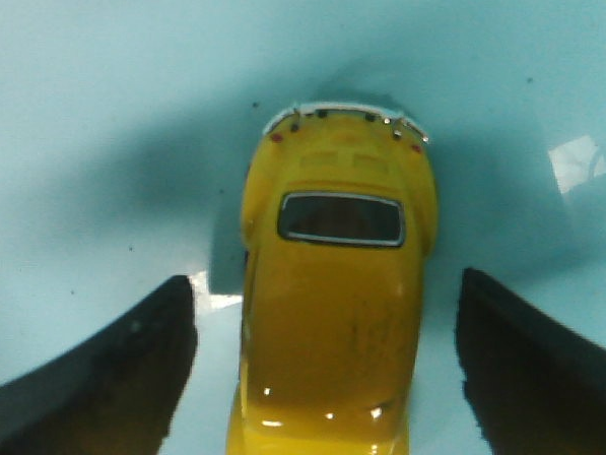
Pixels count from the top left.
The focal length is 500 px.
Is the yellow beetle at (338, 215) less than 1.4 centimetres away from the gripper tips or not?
no
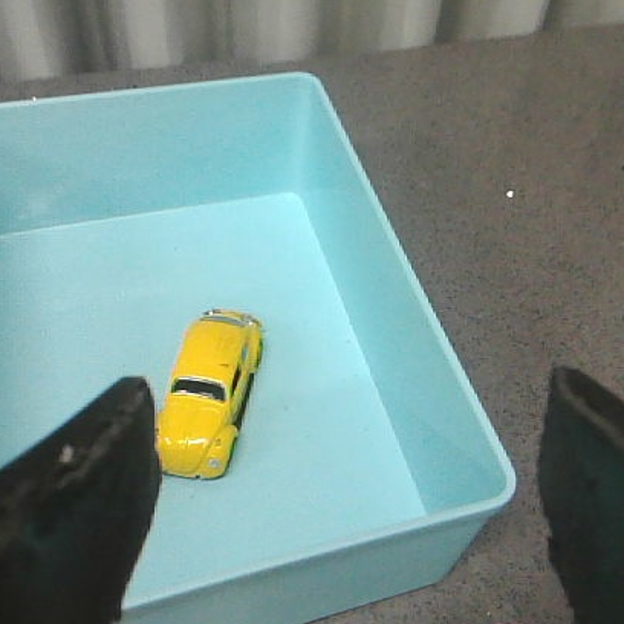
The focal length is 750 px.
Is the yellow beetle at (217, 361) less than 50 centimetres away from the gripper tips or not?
yes
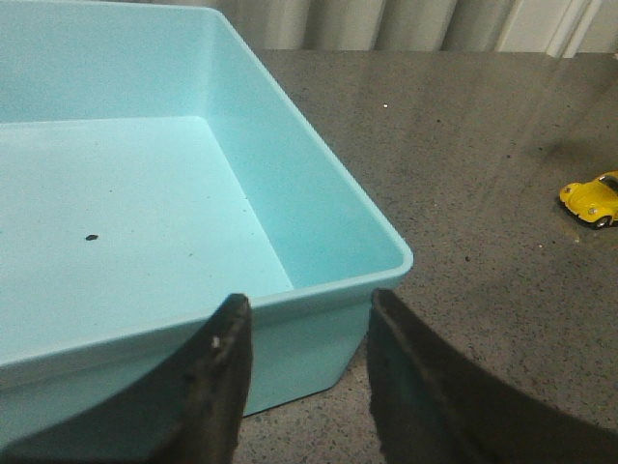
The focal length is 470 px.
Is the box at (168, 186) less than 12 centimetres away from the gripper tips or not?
no
